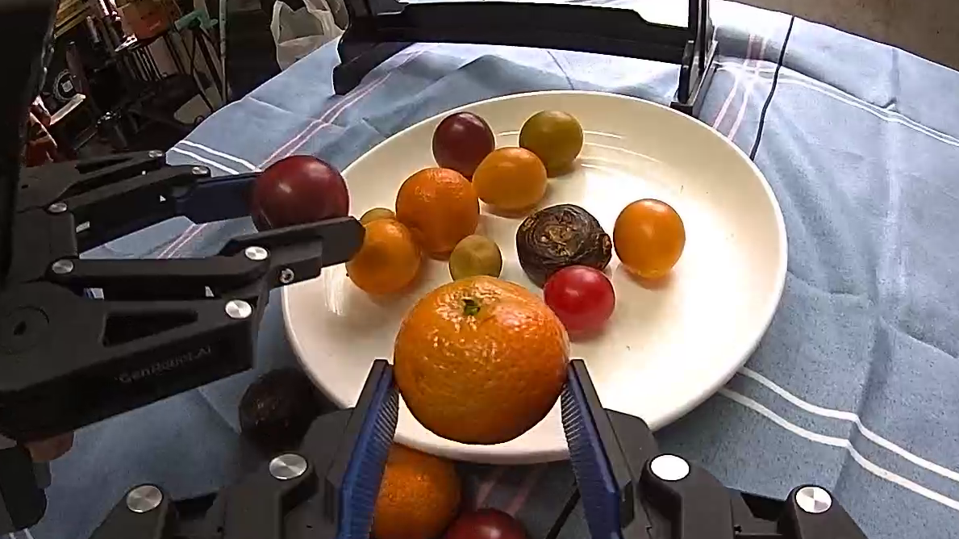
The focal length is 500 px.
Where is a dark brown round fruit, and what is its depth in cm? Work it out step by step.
Position in the image: (560, 235)
Edges: (517, 254), (604, 229)
Apparent size = sqrt((604 - 517)**2 + (254 - 229)**2) = 91 px
Physical size ~ 4.3 cm
Distance from the camera = focal length * physical size / apparent size = 500 * 4.3 / 91 = 23.6 cm
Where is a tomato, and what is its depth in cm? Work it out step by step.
Position in the image: (578, 294)
Edges: (560, 270), (604, 324)
Apparent size = sqrt((604 - 560)**2 + (324 - 270)**2) = 70 px
Physical size ~ 2.9 cm
Distance from the camera = focal length * physical size / apparent size = 500 * 2.9 / 70 = 20.7 cm
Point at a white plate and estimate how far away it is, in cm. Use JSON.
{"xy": [677, 337], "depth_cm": 20.1}
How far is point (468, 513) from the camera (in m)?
0.16
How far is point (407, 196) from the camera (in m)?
0.25
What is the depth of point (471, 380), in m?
0.10
